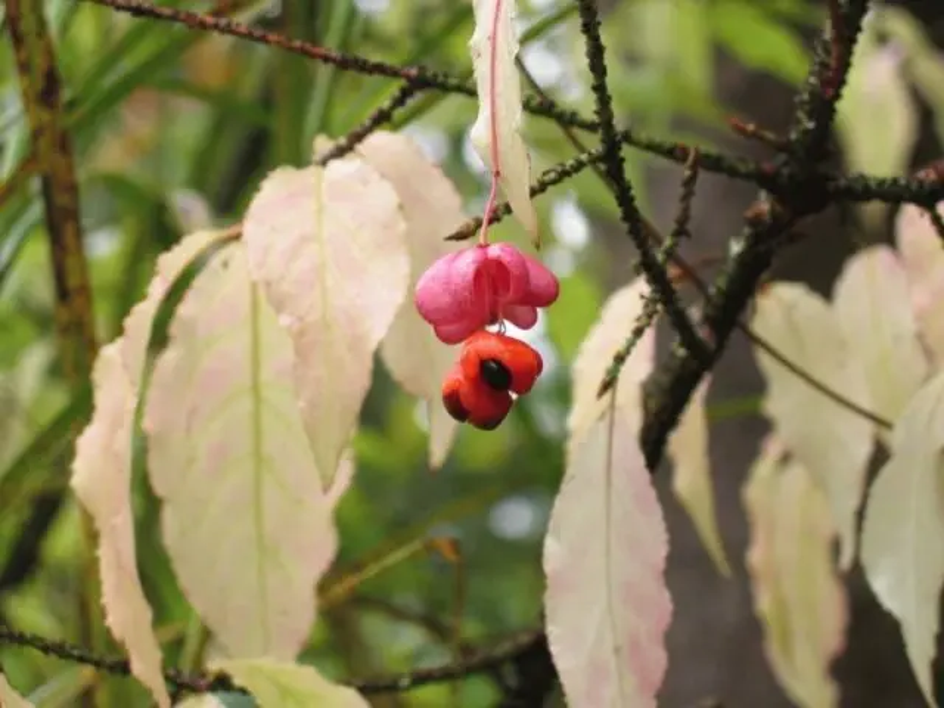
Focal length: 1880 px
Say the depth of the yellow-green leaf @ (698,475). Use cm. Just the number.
23.5
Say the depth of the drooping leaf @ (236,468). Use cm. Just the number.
19.6
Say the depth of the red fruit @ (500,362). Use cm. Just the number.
15.7
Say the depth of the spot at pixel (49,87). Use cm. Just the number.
23.2
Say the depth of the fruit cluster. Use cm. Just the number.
16.2
